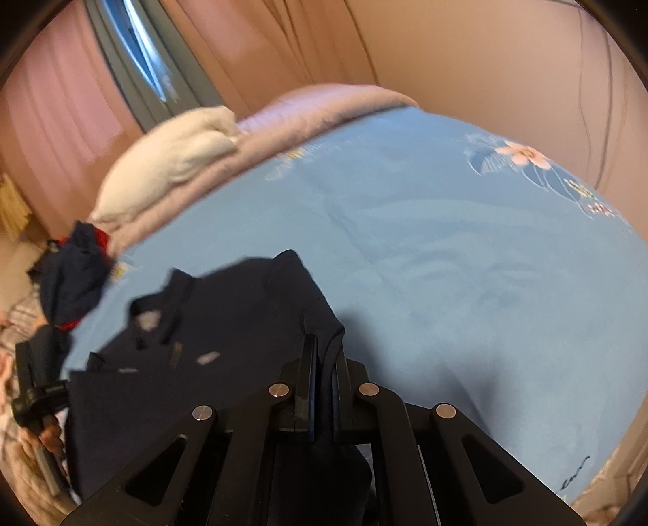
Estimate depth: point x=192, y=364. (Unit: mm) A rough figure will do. 253 millimeters.
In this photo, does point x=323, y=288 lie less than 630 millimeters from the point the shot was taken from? Yes.
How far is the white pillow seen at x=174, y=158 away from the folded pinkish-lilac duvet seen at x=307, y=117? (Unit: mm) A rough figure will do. 385 millimeters.
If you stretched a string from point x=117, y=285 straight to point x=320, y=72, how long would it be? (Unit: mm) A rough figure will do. 1366 millimeters.
